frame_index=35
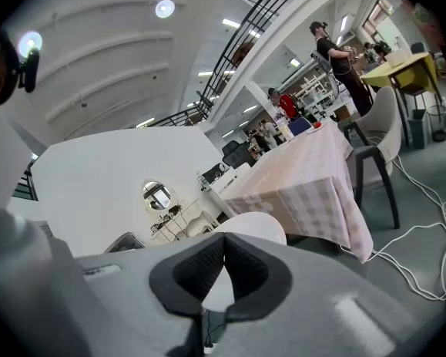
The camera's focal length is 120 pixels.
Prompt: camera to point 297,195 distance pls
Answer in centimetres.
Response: 37 cm.

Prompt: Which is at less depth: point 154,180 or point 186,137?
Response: Point 154,180.

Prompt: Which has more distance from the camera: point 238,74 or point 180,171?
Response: Point 238,74.

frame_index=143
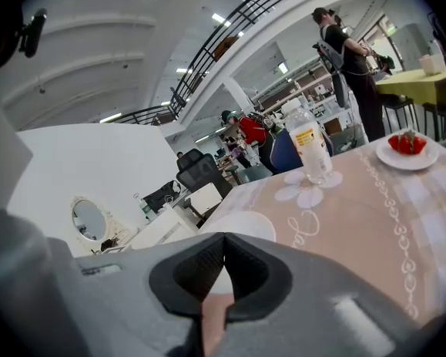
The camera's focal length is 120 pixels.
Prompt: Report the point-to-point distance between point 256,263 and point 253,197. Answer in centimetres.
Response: 32 cm.

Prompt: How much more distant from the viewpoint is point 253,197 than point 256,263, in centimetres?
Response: 31 cm.

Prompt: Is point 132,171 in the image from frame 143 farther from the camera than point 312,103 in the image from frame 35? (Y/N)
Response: N.

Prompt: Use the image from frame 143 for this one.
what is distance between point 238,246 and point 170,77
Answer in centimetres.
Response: 509 cm.

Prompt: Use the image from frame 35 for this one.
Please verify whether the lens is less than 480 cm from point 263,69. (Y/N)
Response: Y.

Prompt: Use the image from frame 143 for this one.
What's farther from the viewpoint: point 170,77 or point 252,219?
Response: Point 170,77.

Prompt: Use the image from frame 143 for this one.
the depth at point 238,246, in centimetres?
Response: 8 cm.

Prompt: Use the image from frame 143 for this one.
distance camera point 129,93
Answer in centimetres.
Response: 285 cm.

